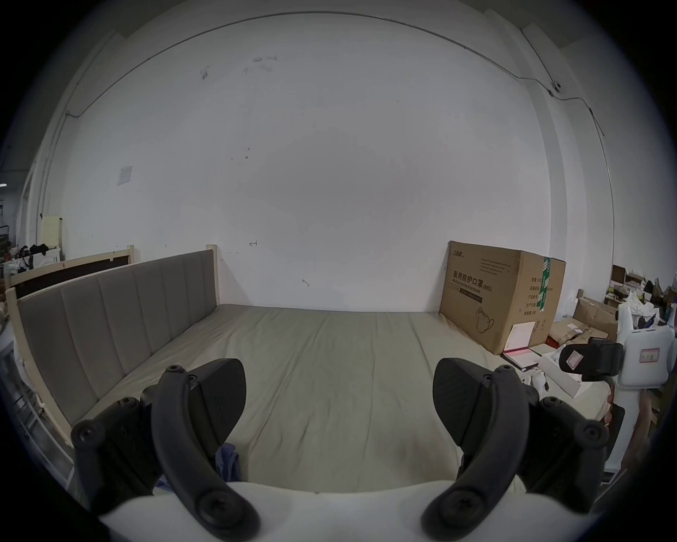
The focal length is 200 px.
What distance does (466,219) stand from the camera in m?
1.195

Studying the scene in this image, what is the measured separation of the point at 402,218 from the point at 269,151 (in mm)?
926

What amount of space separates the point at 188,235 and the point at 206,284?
0.422 metres

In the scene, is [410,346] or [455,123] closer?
[410,346]

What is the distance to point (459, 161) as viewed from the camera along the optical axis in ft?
3.617

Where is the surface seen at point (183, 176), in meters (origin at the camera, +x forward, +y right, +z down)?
(1.011, -1.071, -0.662)

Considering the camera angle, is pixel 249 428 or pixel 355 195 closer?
pixel 249 428

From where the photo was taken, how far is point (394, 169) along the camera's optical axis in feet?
3.641

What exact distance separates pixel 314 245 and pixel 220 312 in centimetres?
69.1

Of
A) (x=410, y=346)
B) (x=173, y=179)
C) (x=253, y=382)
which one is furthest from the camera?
(x=173, y=179)

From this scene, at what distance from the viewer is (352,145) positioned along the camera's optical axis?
106.7 cm

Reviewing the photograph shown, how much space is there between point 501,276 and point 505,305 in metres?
0.139

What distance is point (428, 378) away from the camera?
0.599 meters

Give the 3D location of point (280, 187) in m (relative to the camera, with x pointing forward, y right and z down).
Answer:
(1.096, -0.345, -0.503)

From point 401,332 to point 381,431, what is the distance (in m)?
0.628

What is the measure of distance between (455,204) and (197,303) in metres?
1.697

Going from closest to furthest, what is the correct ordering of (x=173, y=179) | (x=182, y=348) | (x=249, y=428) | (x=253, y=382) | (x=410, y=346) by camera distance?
(x=249, y=428), (x=253, y=382), (x=182, y=348), (x=410, y=346), (x=173, y=179)

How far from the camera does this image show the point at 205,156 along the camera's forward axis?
3.295ft

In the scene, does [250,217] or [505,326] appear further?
[250,217]

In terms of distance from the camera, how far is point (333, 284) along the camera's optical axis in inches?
48.14

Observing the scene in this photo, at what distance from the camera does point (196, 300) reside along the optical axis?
886 mm

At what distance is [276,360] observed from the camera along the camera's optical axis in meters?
0.677

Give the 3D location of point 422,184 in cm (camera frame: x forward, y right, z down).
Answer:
(113.4, 53.7, -56.3)
